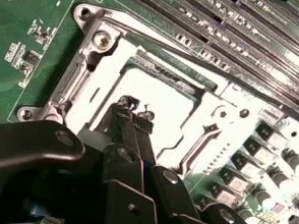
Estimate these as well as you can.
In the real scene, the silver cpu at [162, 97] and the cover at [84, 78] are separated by 3.7cm, point to point.
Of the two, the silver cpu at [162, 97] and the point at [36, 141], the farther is the silver cpu at [162, 97].
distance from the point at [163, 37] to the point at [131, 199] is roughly 10.8cm
